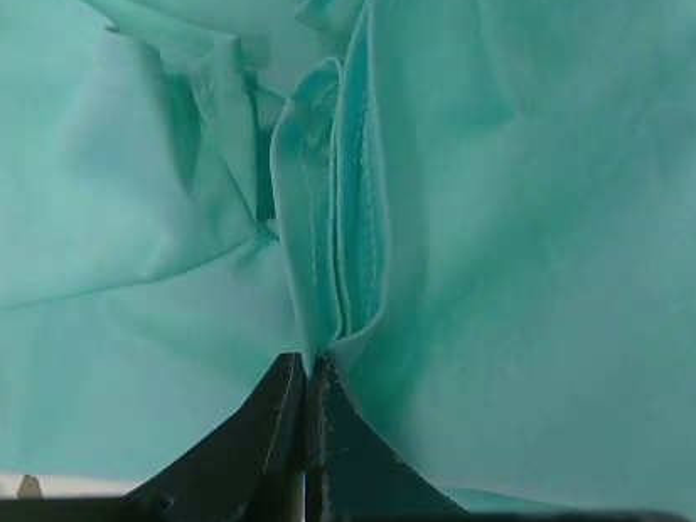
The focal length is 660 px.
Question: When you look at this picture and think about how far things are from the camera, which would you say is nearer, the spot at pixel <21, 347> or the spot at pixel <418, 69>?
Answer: the spot at pixel <418, 69>

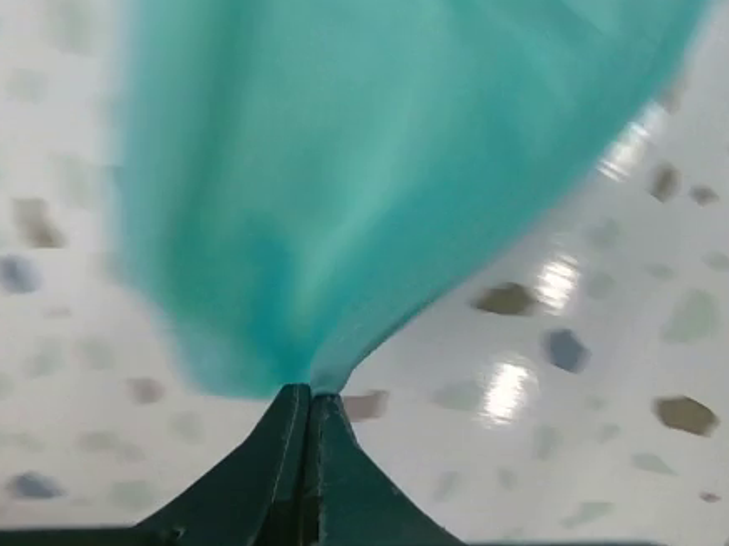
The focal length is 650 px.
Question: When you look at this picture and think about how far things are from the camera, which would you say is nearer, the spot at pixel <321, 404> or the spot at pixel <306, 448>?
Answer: the spot at pixel <306, 448>

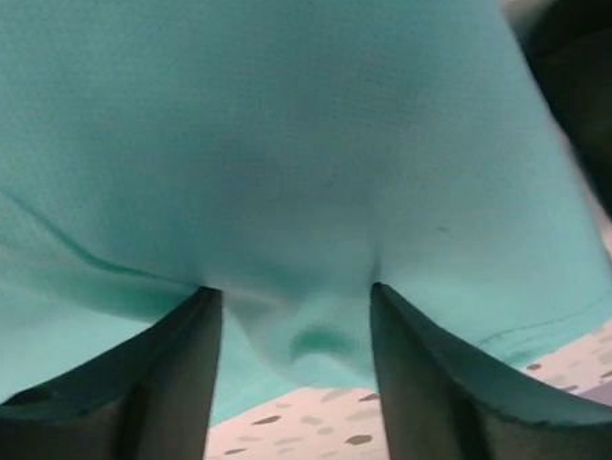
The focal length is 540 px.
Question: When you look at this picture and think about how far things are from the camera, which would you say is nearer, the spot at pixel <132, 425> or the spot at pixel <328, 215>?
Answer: the spot at pixel <132, 425>

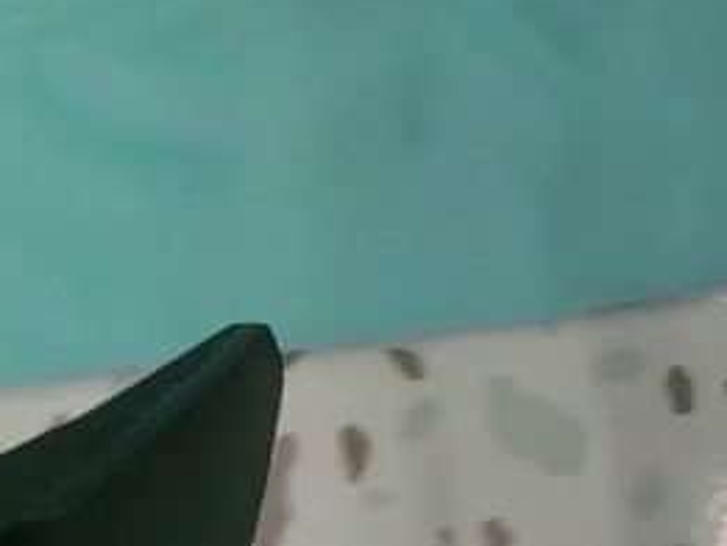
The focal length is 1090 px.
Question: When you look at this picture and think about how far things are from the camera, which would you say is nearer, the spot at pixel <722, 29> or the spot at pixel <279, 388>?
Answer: the spot at pixel <279, 388>

